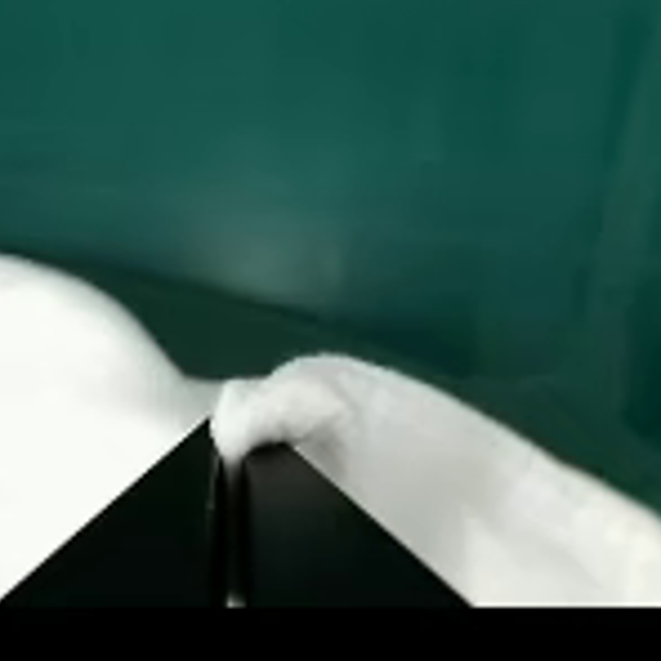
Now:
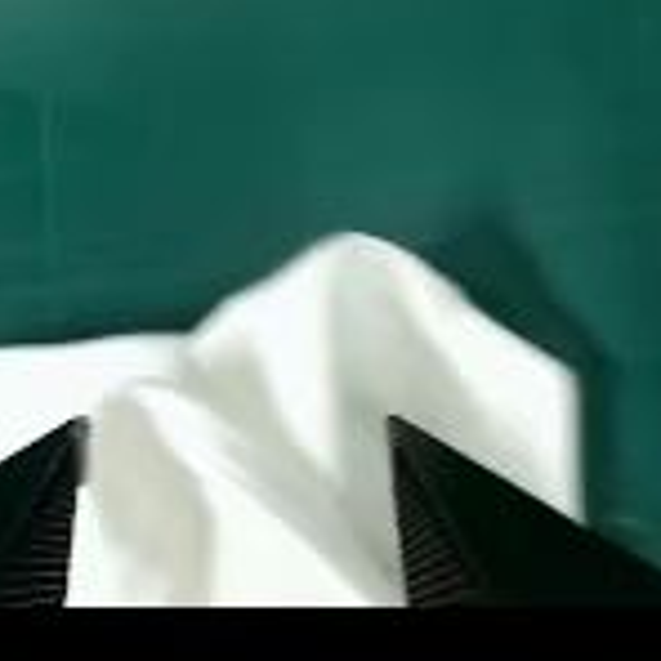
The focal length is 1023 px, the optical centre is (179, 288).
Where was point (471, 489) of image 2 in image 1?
on the gripper
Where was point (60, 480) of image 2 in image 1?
on the gripper
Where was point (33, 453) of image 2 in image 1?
on the gripper
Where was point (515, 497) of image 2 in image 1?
on the gripper
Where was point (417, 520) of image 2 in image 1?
on the gripper
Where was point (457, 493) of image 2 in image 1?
on the gripper
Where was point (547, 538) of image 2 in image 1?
on the gripper
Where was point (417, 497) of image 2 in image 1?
on the gripper
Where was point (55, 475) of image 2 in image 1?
on the gripper
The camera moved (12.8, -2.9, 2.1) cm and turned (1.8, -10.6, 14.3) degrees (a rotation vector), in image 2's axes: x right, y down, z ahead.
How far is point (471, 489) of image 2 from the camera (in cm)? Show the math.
Match in image 1: it moves with the camera, so can't triangulate
Depth by eye ≈ 13.4 cm
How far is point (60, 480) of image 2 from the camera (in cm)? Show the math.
Match in image 1: it moves with the camera, so can't triangulate
Depth by eye ≈ 15.0 cm
